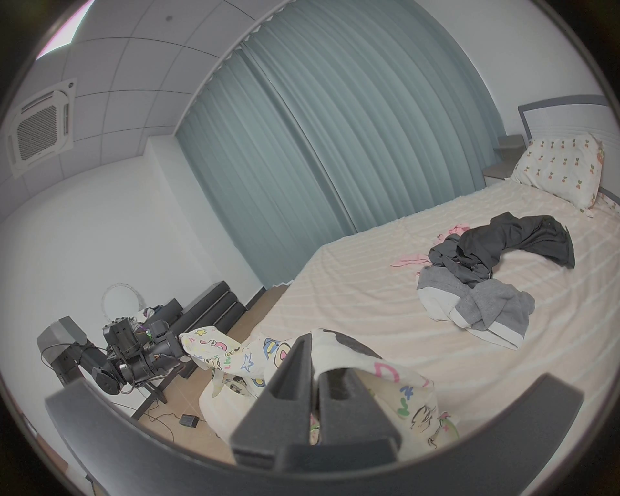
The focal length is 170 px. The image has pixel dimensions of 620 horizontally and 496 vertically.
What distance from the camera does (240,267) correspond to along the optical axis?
229.4 cm

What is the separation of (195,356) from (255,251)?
6.974ft

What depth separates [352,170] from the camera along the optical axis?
53.48 inches

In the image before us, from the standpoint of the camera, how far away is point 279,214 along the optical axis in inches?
72.51

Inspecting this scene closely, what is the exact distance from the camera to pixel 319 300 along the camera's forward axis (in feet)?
2.60

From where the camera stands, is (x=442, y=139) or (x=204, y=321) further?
(x=204, y=321)

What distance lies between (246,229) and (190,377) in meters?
1.88

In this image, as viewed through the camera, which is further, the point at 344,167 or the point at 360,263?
the point at 344,167

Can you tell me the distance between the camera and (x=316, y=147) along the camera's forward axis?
4.484 ft

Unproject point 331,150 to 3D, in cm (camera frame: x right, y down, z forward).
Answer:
(19.5, -85.3, 133.9)

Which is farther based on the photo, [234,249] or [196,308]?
[234,249]

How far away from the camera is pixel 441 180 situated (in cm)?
110.1

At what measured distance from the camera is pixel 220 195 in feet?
6.68

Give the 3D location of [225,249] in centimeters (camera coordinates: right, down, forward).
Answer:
(-116.4, 3.0, 218.3)

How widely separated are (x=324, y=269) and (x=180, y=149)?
9.061 feet

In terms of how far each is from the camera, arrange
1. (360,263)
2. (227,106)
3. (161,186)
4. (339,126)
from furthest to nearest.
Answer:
1. (161,186)
2. (227,106)
3. (339,126)
4. (360,263)

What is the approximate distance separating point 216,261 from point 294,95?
208.5 centimetres

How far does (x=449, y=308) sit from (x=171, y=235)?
9.048ft

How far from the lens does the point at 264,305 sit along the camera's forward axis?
210.1cm

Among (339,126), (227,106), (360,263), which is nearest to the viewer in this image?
(360,263)

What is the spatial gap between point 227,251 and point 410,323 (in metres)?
2.30

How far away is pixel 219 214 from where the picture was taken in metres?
2.19

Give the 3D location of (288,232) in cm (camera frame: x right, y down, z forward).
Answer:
(-23.6, -16.8, 191.1)
